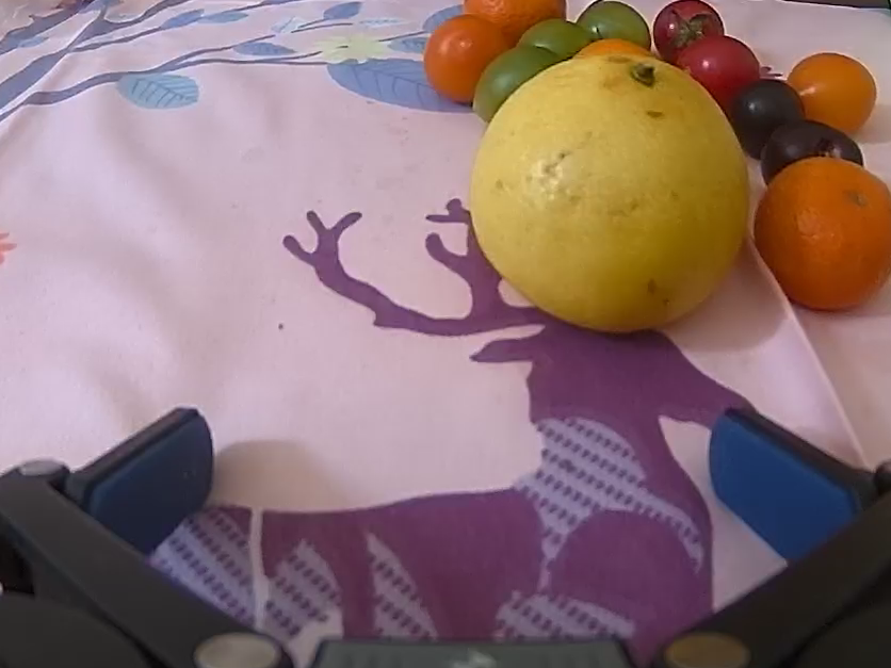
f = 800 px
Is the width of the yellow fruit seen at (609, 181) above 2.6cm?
Yep.

